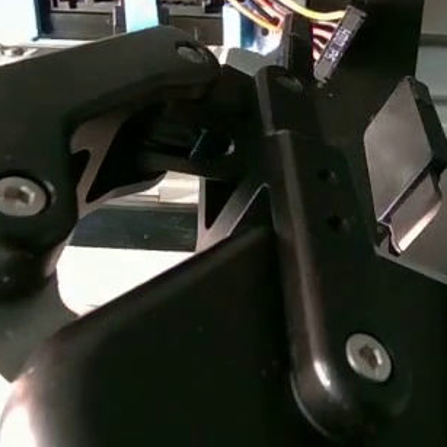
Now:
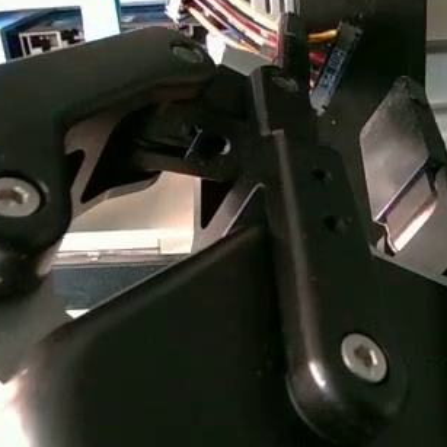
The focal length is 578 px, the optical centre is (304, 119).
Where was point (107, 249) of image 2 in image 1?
hidden
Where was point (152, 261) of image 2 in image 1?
[152, 207]
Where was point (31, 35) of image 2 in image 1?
out of view
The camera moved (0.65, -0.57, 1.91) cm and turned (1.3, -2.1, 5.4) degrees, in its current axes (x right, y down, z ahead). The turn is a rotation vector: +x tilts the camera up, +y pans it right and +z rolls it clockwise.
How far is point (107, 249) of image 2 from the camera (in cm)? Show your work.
Match in image 1: hidden, so can't triangulate
Depth ≈ 19.5 cm
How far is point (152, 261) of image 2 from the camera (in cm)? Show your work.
Match in image 1: (152, 207)
Lens distortion: small
Corrected for the turn = (152, 207) rotated by (-1.3, 2.1, -5.4) degrees = (183, 233)
Disparity in x = 183 - 152 = 31 px
Pixels from centre = 183 - 304 = -121 px
Depth = (focal length * move right - pixels from centre * move ahead) / disparity = (578 * 0.65 - (-121) * 1.91) / 31 = (375.7 - (-231.11)) / 31 = 606.81 / 31 = 19.6 cm
